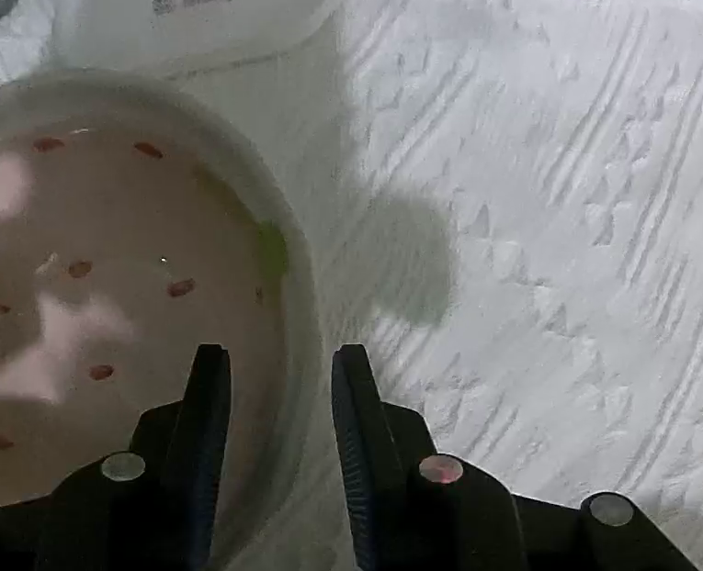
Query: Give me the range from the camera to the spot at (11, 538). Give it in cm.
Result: I'd say 6.5cm.
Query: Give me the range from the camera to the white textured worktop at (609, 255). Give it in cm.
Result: I'd say 15.5cm.
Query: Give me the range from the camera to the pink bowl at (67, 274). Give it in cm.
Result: I'd say 15.1cm.
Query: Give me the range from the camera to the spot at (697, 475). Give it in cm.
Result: I'd say 13.9cm.
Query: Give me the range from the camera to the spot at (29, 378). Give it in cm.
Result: I'd say 14.4cm.
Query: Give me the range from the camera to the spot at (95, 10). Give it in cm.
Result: I'd say 16.9cm.
